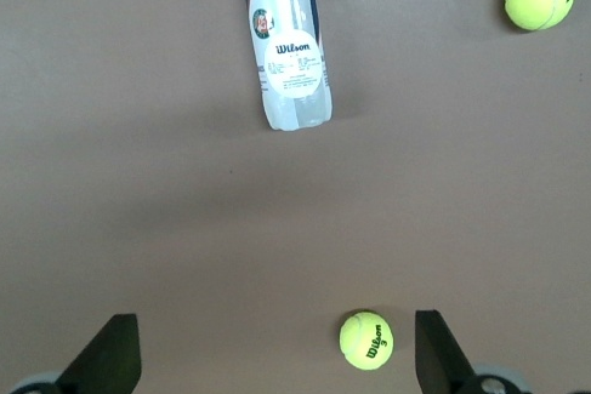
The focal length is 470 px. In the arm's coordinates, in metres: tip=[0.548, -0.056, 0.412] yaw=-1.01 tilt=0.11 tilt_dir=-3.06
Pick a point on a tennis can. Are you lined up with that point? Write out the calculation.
Tennis can: pixel (282, 23)
Going straight down, the gripper lands at: (313, 123)
Offset right in the image ≈ -0.028 m
Offset up in the image ≈ 0.115 m
Image right, in the arm's axes = (cos(yaw), sin(yaw)) = (cos(-1.01), sin(-1.01)) = (0.532, -0.847)
Image up, in the arm's axes = (-sin(yaw), cos(yaw)) = (0.847, 0.532)
Move = offset right · image right + offset up · image up = -0.028 · (0.532, -0.847) + 0.115 · (0.847, 0.532) = (0.083, 0.085) m
New position = tip + move = (0.548, -0.056) + (0.083, 0.085) = (0.631, 0.029) m
Distance to move = √(0.083² + 0.085²) = 0.119 m
Lined up (within 0.02 m)? 0.119 ≥ 0.02, so no
